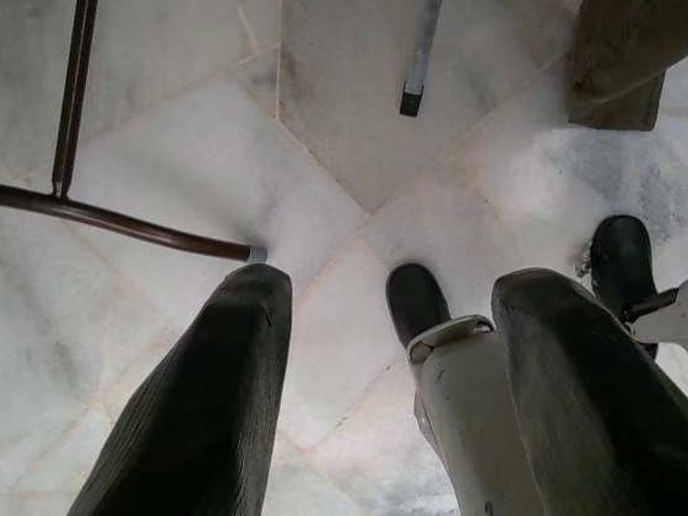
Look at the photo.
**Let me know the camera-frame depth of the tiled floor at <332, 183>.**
64.7 centimeters

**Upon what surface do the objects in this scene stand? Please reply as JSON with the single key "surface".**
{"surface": "tiled floor"}

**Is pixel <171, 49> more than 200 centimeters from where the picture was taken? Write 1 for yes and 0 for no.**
0

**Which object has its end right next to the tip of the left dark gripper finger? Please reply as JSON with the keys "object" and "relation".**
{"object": "brown tube with a grey end cap", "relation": "next to the tip of the left gripper finger"}

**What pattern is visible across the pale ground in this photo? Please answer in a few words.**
Soft grey marble-like mottling

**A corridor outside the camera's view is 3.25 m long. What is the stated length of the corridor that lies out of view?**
The corridor is stated to be 3.25 m long.

